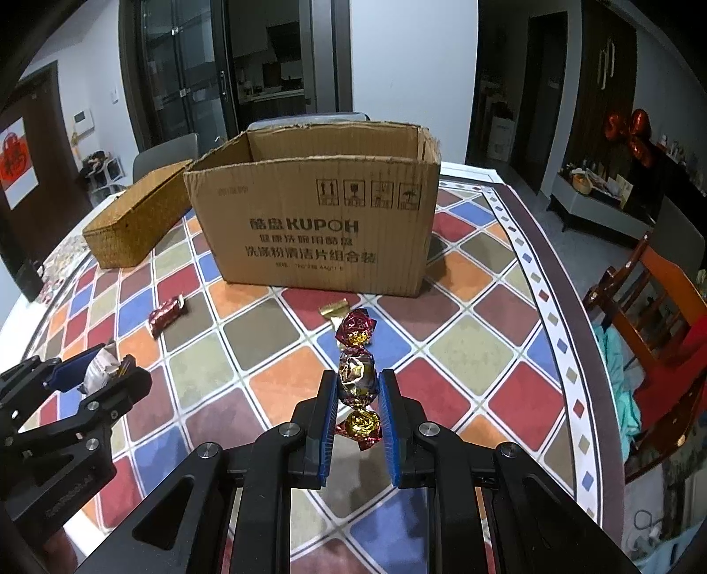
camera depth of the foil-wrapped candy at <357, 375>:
0.12m
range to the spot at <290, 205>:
0.22m
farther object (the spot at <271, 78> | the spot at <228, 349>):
the spot at <271, 78>
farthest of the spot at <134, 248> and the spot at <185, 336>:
the spot at <134, 248>
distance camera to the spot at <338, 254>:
0.25m
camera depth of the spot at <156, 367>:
0.23m
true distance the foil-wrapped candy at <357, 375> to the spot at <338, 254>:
0.16m
